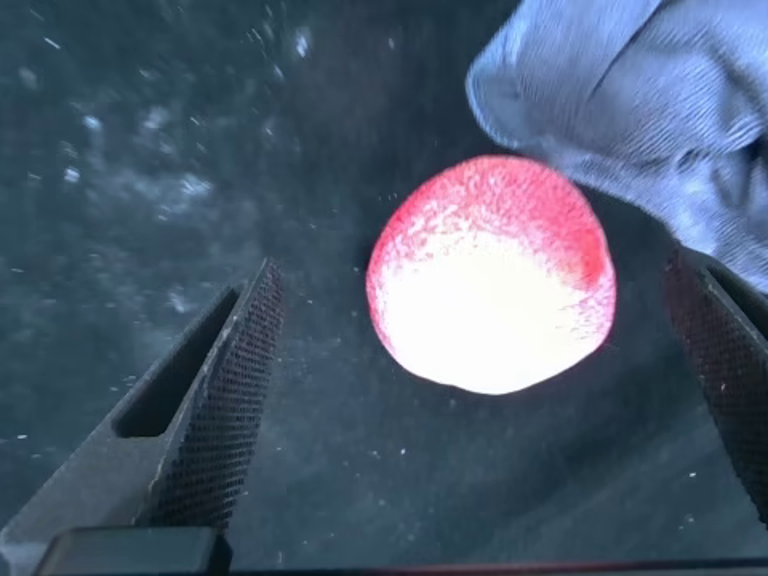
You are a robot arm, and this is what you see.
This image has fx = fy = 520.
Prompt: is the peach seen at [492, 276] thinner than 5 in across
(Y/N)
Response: Y

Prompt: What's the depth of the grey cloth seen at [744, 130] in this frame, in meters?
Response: 0.130 m

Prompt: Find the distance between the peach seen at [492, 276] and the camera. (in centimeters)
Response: 12.2 cm

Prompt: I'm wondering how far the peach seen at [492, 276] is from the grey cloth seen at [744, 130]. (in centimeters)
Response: 7.6 cm

